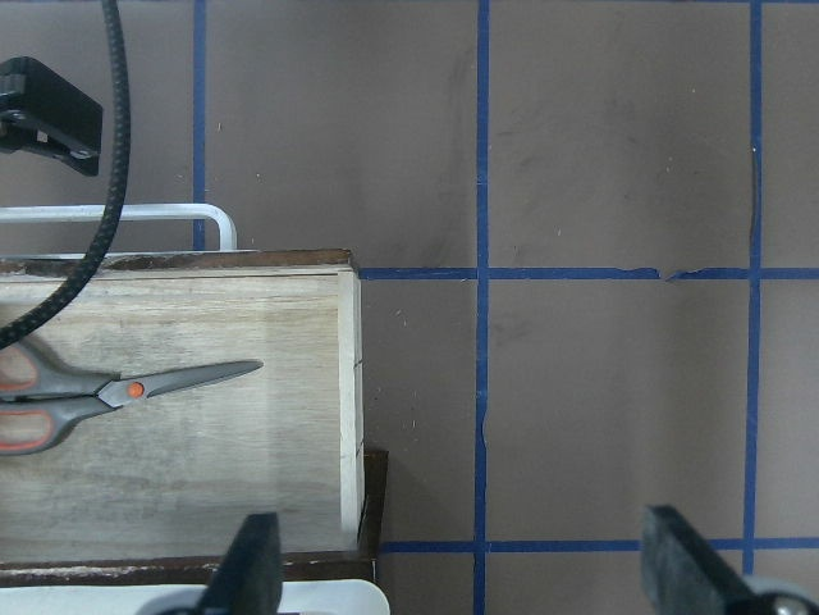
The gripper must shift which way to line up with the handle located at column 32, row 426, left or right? Left.
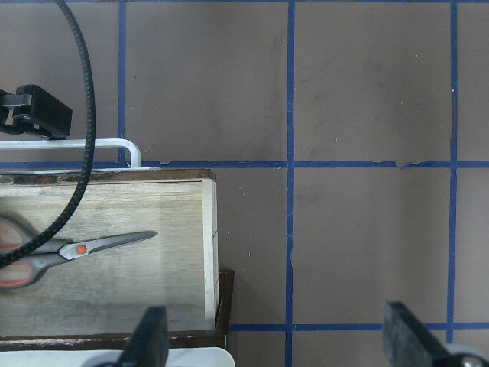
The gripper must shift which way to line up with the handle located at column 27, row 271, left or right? Left.
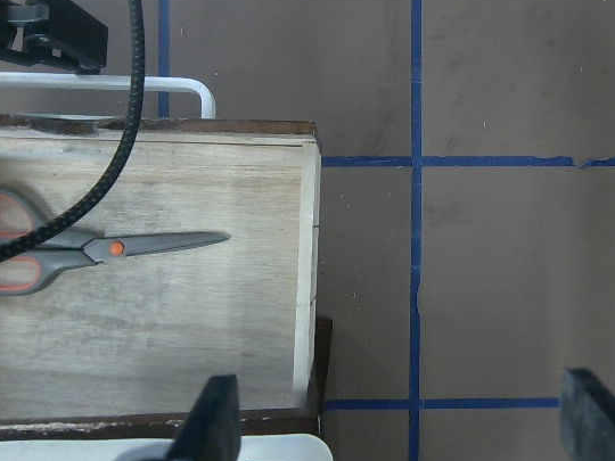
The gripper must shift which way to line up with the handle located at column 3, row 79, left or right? Left.
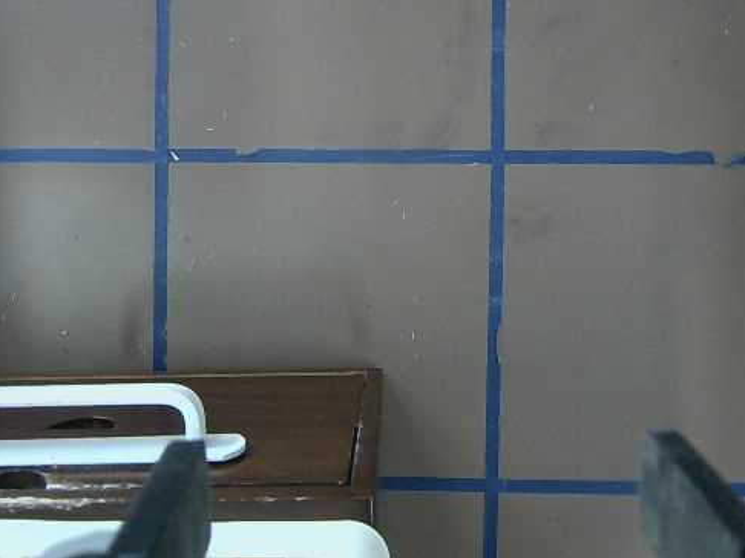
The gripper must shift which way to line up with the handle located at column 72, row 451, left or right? Left.
